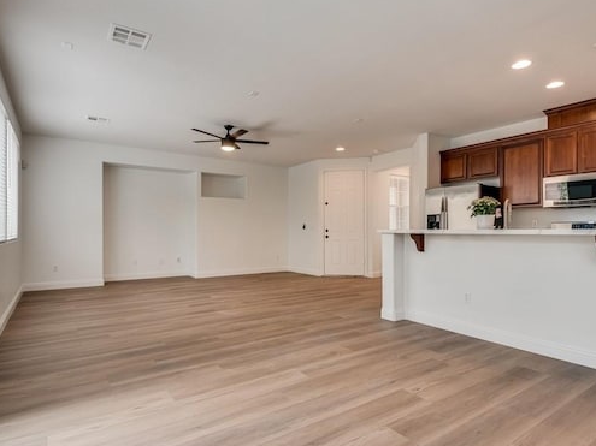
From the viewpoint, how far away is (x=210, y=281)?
298 inches

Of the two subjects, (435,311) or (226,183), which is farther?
(226,183)

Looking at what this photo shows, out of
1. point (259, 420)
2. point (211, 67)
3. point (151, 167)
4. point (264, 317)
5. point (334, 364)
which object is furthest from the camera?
point (151, 167)

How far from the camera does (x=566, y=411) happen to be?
7.12 feet

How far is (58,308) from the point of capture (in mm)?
5001

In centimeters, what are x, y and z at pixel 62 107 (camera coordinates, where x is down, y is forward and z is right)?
(-160, 503, -328)

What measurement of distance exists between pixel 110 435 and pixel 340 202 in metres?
7.01

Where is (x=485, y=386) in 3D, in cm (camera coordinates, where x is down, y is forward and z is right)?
(118, 252, 135)

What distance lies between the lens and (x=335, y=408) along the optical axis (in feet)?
7.28

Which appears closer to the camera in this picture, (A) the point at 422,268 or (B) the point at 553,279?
(B) the point at 553,279

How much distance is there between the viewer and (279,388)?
8.20ft

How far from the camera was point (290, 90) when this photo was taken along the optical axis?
435 cm

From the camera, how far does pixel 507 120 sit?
18.1ft

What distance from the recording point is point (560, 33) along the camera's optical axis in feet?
10.1

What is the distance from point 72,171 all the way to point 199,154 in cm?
244

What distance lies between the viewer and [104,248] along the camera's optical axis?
24.7ft

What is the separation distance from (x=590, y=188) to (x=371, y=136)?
328cm

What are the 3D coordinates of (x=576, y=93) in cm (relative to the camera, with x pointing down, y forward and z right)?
(-158, 437, 340)

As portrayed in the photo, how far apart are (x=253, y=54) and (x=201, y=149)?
4.38 meters

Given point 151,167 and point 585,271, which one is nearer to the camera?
point 585,271

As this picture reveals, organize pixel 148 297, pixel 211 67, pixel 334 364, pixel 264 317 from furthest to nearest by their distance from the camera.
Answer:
pixel 148 297 > pixel 264 317 > pixel 211 67 > pixel 334 364

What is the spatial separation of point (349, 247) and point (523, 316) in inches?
202

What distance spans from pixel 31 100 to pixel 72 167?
2278 mm
